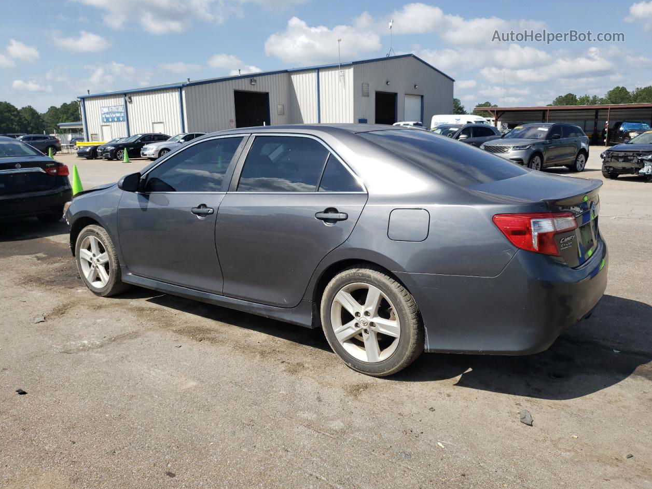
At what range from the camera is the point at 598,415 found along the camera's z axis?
3.02m

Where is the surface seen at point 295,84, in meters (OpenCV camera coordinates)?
(-2.24, -11.88, 39.98)

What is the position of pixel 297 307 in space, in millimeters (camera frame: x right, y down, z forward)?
(-198, 445, 3814)

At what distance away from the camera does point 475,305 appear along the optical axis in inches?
122

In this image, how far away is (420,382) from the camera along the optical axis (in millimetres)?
3485

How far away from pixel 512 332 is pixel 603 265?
3.27 feet

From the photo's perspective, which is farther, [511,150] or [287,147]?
[511,150]

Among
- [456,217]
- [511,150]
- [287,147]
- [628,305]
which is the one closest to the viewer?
[456,217]

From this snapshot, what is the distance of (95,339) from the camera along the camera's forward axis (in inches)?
170

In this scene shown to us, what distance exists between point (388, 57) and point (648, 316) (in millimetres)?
37904

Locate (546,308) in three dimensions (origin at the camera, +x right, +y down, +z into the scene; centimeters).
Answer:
(123, 36, 300)

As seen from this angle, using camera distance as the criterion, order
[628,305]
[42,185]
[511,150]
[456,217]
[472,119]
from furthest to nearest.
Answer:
[472,119] → [511,150] → [42,185] → [628,305] → [456,217]

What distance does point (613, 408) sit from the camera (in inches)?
122

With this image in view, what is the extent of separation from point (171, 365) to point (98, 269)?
6.70ft

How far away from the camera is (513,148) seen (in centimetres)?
1615

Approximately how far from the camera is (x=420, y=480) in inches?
98.5

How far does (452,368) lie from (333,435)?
1165 millimetres

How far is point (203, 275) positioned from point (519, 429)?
260 centimetres

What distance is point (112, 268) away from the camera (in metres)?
5.15

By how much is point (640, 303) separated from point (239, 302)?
3.56 metres

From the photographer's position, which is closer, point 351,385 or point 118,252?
point 351,385

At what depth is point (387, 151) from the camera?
3571mm

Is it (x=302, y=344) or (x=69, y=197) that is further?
(x=69, y=197)
